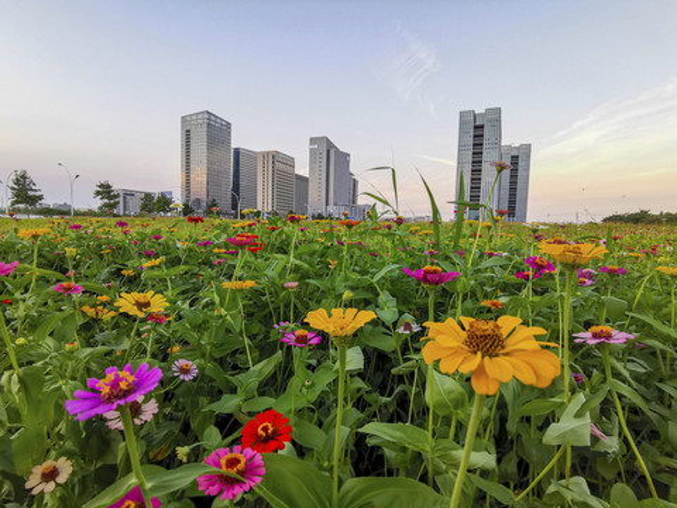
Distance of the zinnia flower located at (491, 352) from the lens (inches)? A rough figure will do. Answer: About 8 inches.
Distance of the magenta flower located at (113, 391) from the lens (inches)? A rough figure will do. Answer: About 8 inches.
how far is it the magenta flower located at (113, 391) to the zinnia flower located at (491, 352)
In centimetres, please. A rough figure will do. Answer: About 19 centimetres.
